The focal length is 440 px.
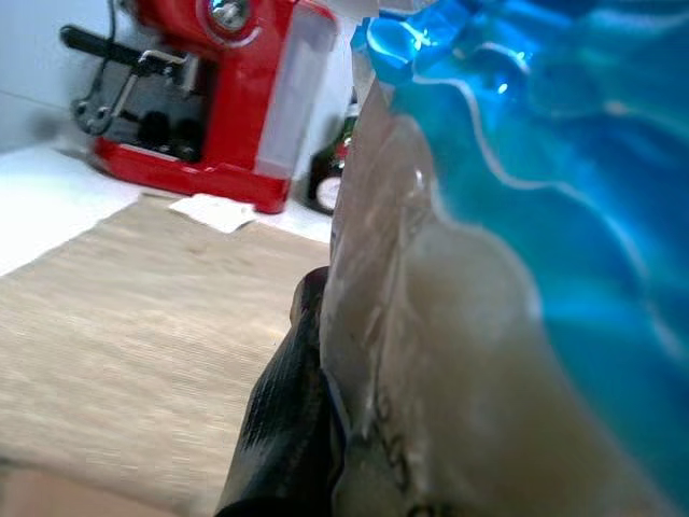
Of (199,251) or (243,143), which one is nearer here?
(199,251)

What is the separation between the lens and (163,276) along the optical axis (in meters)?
0.304

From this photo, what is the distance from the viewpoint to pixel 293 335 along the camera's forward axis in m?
0.074

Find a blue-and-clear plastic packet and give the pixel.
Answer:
[518,269]

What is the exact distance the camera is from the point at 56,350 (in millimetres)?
209

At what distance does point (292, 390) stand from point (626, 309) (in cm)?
4.4

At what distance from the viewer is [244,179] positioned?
0.559 metres

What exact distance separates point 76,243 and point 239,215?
19.8 cm

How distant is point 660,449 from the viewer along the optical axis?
4.4 centimetres

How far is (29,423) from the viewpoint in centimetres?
19.1

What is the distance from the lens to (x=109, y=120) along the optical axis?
1.842 ft

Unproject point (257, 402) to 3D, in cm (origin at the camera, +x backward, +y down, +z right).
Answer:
(-6.4, 2.2, -1.3)

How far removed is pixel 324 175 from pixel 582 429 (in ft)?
1.954

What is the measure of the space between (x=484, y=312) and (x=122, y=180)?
1.905 feet

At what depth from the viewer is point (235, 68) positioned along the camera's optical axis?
52.1 cm

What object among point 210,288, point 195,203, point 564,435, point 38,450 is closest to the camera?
point 564,435

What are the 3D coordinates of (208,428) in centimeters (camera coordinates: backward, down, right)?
(-21.5, 8.6, -6.8)

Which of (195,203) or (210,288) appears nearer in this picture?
(210,288)
